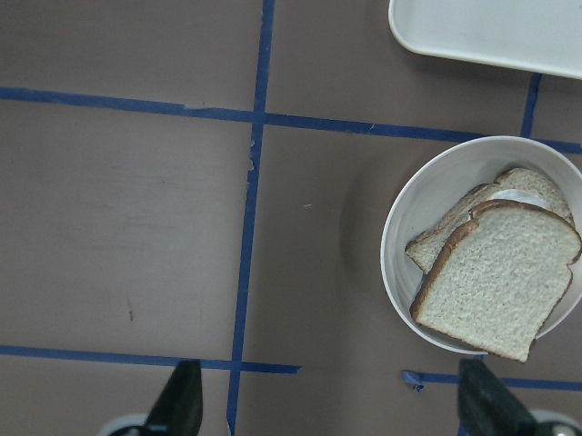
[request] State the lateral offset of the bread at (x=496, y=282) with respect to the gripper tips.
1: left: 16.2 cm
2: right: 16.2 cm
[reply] 2
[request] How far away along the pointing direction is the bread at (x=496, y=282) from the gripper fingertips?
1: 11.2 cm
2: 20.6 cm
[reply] 2
